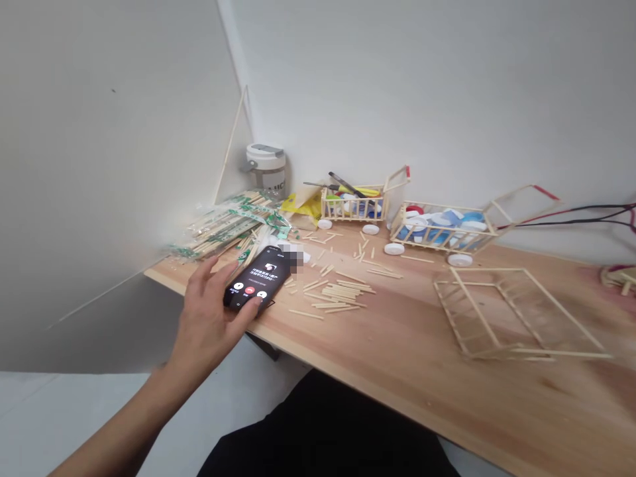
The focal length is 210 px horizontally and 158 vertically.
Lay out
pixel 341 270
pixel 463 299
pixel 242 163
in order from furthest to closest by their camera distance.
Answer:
pixel 242 163, pixel 341 270, pixel 463 299

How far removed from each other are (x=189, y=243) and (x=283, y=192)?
0.27 meters

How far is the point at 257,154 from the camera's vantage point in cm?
40.4

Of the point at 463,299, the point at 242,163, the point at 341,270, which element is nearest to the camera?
the point at 463,299

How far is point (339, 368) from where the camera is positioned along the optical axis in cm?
25.2

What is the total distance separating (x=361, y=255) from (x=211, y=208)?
322mm

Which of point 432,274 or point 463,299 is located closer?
point 463,299

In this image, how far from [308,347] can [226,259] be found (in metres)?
0.25

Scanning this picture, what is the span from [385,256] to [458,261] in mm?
114

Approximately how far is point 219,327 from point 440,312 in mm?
296

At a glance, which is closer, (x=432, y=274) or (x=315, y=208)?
(x=432, y=274)

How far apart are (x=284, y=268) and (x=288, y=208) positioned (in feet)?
0.60

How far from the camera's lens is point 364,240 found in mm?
442

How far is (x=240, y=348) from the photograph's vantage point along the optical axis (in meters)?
0.68

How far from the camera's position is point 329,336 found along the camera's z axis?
28.2 centimetres

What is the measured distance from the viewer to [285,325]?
29.1 cm

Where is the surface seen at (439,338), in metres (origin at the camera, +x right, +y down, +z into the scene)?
(0.154, 0.170, 0.290)

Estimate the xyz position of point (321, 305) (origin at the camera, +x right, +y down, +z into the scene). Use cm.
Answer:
(0.4, 13.2, 31.5)

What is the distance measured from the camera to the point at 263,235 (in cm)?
41.9

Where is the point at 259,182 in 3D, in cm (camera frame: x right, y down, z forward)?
(-15.0, -18.9, 51.7)

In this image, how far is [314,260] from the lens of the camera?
39.0 cm

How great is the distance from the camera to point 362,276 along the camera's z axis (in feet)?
1.19

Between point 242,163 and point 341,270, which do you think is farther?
point 242,163
